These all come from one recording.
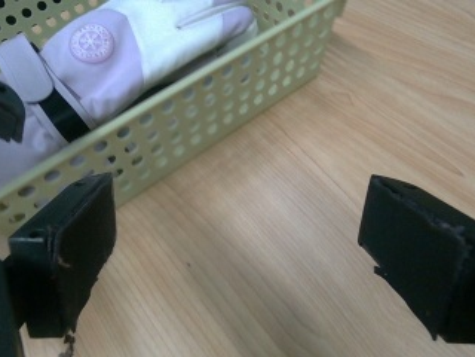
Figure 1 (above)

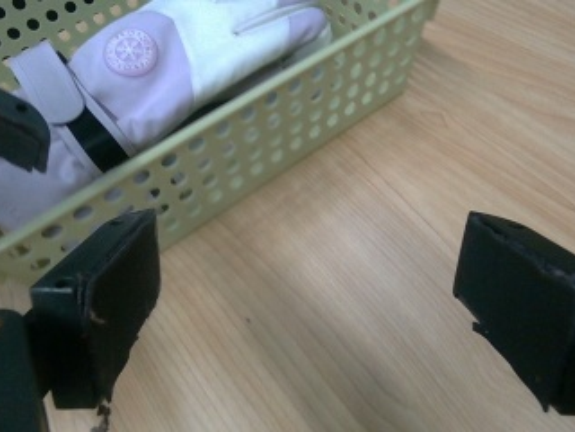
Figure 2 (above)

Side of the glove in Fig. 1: left.
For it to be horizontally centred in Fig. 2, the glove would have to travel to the right.
